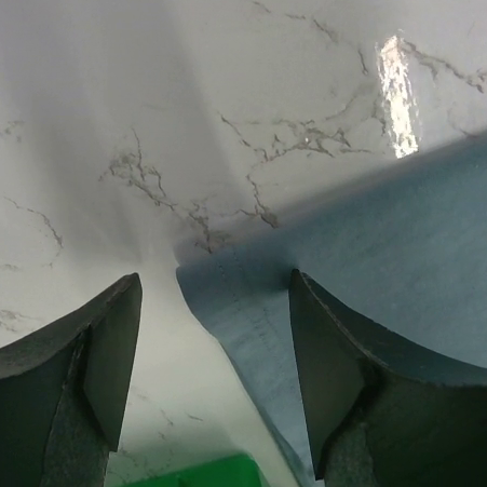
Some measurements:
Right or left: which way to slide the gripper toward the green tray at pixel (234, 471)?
right
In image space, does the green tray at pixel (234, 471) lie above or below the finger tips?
below
